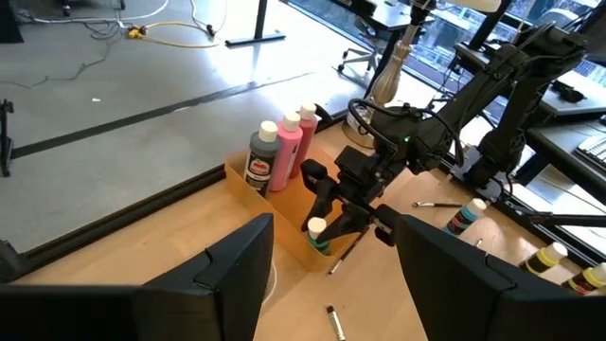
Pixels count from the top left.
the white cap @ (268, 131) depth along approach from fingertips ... 36.8 centimetres
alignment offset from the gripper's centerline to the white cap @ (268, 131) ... 6.9 centimetres to the left, 4.4 centimetres down
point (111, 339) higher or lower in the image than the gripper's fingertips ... lower
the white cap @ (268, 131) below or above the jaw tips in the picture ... above
